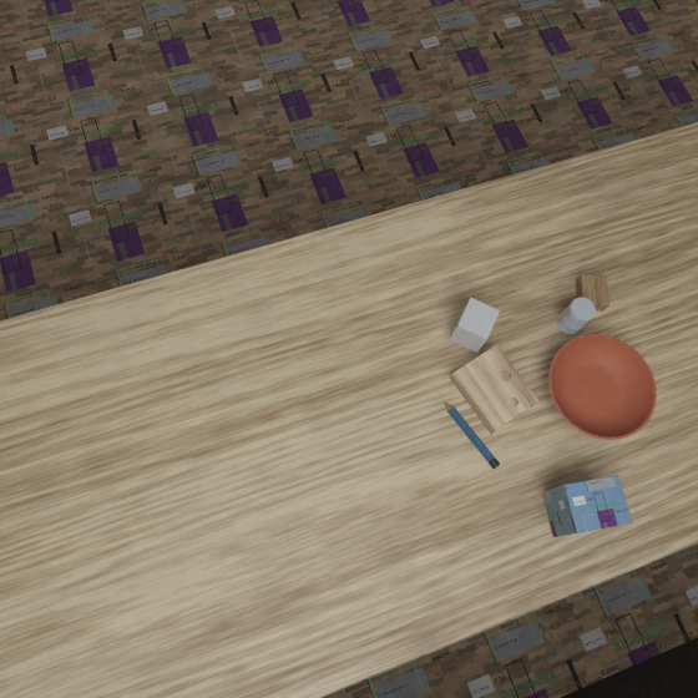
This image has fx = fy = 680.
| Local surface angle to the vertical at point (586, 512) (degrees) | 90 degrees |
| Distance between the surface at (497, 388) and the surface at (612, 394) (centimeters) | 15 centimeters |
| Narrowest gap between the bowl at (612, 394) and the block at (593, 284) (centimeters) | 5 centimeters |
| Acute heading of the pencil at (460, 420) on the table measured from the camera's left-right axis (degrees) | 53 degrees |
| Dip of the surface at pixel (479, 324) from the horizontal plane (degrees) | 0 degrees |
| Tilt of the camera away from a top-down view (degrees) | 20 degrees |
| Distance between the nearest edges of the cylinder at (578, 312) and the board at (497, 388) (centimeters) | 9 centimeters |
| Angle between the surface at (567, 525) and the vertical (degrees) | 0 degrees |
